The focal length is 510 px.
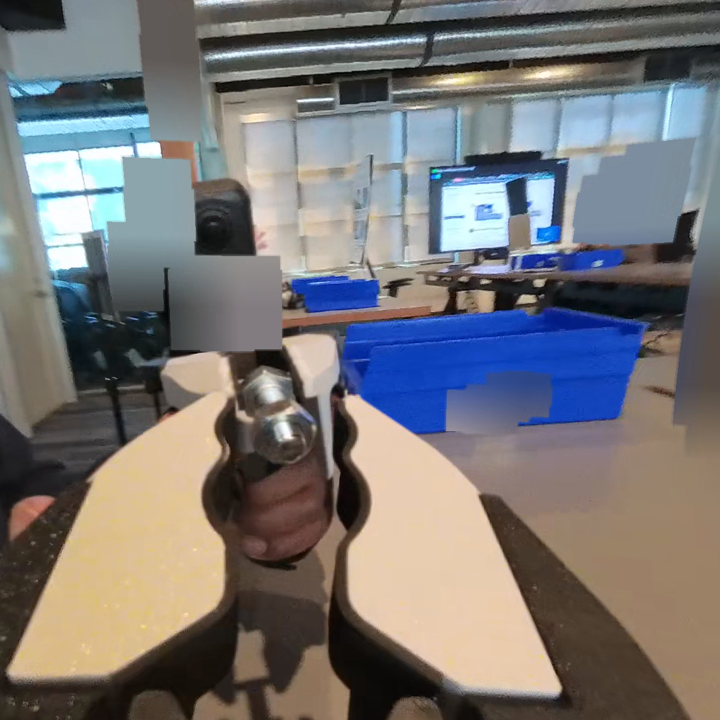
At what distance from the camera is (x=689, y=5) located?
5.568 metres

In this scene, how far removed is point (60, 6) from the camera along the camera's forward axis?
3736 millimetres

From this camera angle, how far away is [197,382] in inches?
6.59

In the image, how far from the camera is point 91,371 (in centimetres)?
436.9

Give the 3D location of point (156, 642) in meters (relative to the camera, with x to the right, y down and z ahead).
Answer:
(-0.027, 0.037, 0.058)

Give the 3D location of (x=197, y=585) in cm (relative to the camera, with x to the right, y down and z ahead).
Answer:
(-2.4, 3.3, 6.8)

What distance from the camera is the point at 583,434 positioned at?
1.811 ft

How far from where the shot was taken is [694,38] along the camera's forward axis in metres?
5.784

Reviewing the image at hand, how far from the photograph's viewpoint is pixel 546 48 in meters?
5.617

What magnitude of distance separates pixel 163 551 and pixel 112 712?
0.023 meters

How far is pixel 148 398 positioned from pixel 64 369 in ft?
2.442

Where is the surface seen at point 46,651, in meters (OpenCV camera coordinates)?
(-0.040, 0.037, 0.055)

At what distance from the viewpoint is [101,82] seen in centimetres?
428.4

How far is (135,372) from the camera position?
4.054 m

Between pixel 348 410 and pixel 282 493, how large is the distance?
0.130m
